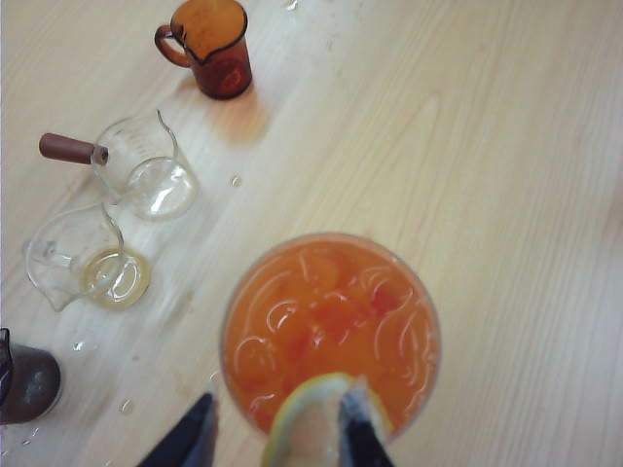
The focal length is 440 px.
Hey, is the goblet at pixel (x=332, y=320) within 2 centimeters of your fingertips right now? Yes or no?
No.
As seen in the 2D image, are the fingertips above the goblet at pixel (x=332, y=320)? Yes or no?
No.
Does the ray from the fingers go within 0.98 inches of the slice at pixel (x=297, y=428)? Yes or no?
Yes.
